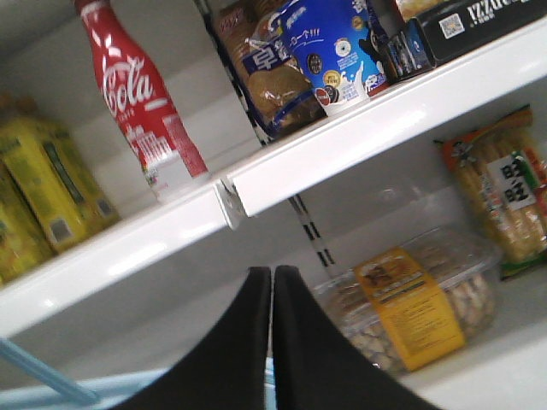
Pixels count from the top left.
Q: If you measured straight from pixel (116, 365) to pixel (368, 94) with a ruler, what would you get in meters?
A: 0.644 m.
Q: Straight-line distance, pixel (255, 319) to pixel (17, 166) in meters?
A: 0.571 m.
Q: closer one? pixel (481, 147) / pixel (529, 300)
A: Pixel (529, 300).
Q: How far away from the viewer does pixel (255, 319) sit in meters?
A: 0.087 m.
Q: Guess how far pixel (110, 196) is from the lens. (in meters)
A: 0.677 m.
